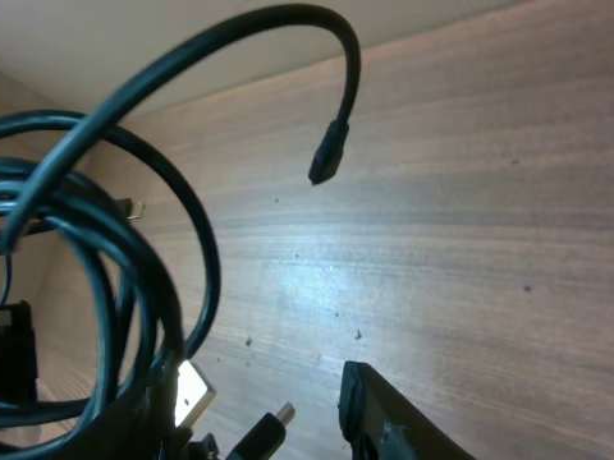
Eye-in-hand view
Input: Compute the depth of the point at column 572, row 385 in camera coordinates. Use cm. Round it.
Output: 30
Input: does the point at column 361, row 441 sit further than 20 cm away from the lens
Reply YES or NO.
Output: NO.
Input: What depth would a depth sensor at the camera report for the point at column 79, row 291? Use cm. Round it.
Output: 73
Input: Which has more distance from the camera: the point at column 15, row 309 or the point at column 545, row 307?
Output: point at column 545, row 307
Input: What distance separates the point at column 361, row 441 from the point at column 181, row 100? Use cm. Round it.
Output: 76
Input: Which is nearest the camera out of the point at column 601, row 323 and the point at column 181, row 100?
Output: point at column 601, row 323
